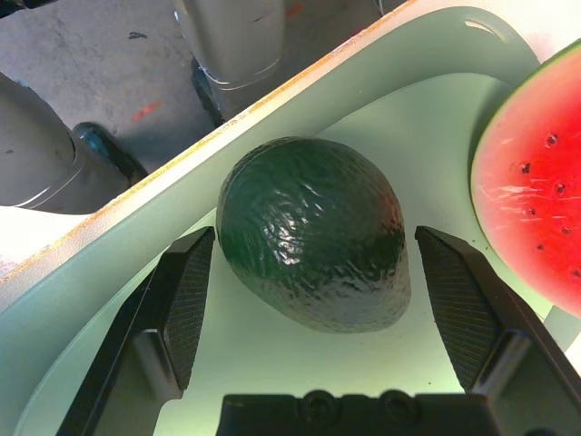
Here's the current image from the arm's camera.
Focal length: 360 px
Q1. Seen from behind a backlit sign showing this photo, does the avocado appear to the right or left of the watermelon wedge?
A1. right

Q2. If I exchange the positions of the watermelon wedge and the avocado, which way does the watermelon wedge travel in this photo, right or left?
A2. left

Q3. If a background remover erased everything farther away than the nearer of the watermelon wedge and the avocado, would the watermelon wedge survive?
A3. no

